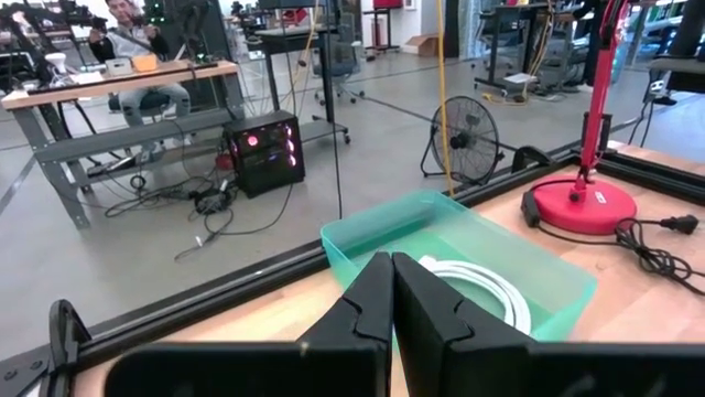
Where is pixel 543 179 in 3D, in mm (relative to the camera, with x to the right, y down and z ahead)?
(350, -44, 660)

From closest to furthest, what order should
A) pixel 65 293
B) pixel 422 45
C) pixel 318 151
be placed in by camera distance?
pixel 65 293
pixel 318 151
pixel 422 45

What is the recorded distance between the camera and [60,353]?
0.353 m

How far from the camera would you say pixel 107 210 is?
253.5 cm

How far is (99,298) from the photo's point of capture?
1726 mm

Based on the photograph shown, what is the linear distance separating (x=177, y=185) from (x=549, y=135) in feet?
10.576

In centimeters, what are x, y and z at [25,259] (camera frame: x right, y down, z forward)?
(-190.2, 32.9, 203.7)

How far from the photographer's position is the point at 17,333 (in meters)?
1.544

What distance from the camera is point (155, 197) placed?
2652 millimetres

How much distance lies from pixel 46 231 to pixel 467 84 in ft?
15.784

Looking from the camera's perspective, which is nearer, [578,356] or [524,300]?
[578,356]

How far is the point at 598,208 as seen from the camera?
524 millimetres

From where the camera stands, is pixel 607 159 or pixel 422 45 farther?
pixel 422 45

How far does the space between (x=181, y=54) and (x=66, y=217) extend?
4.623 ft

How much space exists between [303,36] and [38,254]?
7.536ft

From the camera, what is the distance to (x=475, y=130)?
2271mm

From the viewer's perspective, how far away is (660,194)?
23.44 inches

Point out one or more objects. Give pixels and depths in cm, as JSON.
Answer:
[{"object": "teal bin", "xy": [474, 248], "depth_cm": 47.4}]
